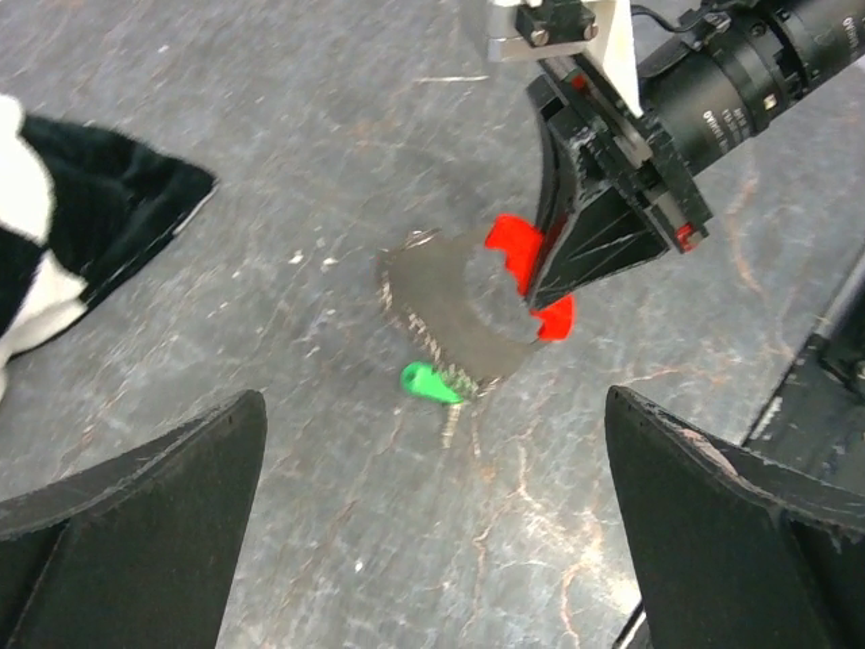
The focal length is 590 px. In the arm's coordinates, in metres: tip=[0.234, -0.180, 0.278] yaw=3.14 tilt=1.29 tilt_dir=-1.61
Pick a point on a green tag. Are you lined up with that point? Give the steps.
Green tag: at (421, 379)
Going straight down, the gripper lands at: (387, 507)
Gap right in the picture ≈ 0.022 m
Gap up in the picture ≈ 0.088 m
Picture right, in the arm's axes = (cos(yaw), sin(yaw)) = (cos(3.14), sin(3.14)) = (-1.000, 0.002)
Picture up, in the arm's axes = (-sin(yaw), cos(yaw)) = (-0.002, -1.000)
Move = gap right × picture right + gap up × picture up = 0.022 × (-1.000, 0.002) + 0.088 × (-0.002, -1.000) = (-0.022, -0.088) m
Goal = tip + move = (0.234, -0.180) + (-0.022, -0.088) = (0.212, -0.268) m
Distance to move = √((-0.022)² + (-0.088)²) = 0.091 m
Lined up (within 0.02 m)? 0.091 ≥ 0.02, so no
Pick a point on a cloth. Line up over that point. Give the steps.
Cloth: at (23, 206)
Going straight down, the gripper lands at: (387, 507)
Gap right in the picture ≈ -0.216 m
Gap up in the picture ≈ 0.153 m
Picture right, in the arm's axes = (cos(yaw), sin(yaw)) = (cos(3.14), sin(3.14)) = (-1.000, 0.002)
Picture up, in the arm's axes = (-sin(yaw), cos(yaw)) = (-0.002, -1.000)
Move = gap right × picture right + gap up × picture up = -0.216 × (-1.000, 0.002) + 0.153 × (-0.002, -1.000) = (0.216, -0.153) m
Goal = tip + move = (0.234, -0.180) + (0.216, -0.153) = (0.450, -0.333) m
Distance to move = √(0.216² + (-0.153)²) = 0.265 m
Lined up to begin with (within 0.02 m)? 0.265 ≥ 0.02, so no
